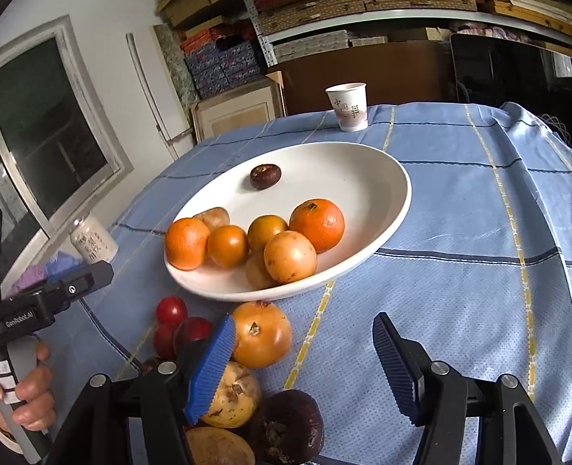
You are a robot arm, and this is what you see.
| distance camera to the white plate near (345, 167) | 30.7 centimeters |
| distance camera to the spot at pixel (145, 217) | 44.2 centimeters |
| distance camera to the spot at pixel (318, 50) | 108.2 centimeters |
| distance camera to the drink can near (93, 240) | 33.0 centimeters |
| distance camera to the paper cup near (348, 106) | 40.7 centimeters |
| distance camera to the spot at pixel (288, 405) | 11.6 centimeters |
